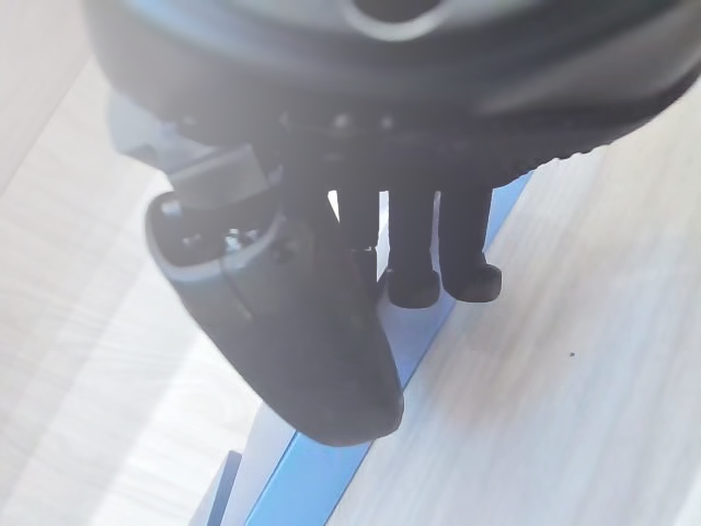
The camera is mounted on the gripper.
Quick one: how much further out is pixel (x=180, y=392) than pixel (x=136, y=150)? ~32.3 cm
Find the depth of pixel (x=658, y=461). ~8.2 cm
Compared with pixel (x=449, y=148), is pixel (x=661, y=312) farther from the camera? Yes
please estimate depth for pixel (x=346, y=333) ~6.4 cm
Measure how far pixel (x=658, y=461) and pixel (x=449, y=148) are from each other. ~9.6 cm
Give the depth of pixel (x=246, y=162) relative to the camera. ~5.0 cm
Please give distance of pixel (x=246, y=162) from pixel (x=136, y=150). ~1.8 cm
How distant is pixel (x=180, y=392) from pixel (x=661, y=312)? ~42.2 cm
